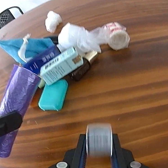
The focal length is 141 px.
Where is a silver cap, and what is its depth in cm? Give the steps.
Pixel: (99, 140)
Opposite edges: (86, 140), (112, 140)
Size in pixels = 112 - 86 = 26 px
Actual size: about 2.1 cm
Depth = focal length * actual size / size in pixels = 141 * 2.1 / 26 = 11.4 cm
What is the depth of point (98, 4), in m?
0.364
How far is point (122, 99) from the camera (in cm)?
18.8
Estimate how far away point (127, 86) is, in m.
0.194
